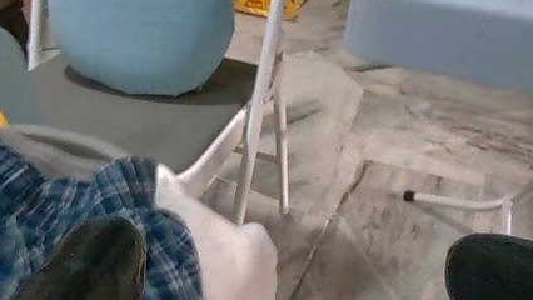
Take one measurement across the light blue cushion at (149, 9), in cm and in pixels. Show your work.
True size ≈ 28.7 cm
Edge pixels: (49, 9), (232, 9)
Apparent size = 232 − 49 = 183 px
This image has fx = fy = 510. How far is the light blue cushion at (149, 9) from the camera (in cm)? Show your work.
Distance = focal length × true size ÷ apparent size = 510 × 28.7 ÷ 183 = 80.0 cm
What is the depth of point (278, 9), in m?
0.764
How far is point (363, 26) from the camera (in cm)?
31.4
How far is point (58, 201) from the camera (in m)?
0.286
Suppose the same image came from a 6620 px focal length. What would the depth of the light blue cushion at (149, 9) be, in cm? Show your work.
Distance = focal length × true size ÷ apparent size = 6620 × 28.7 ÷ 183 = 1038.2 cm
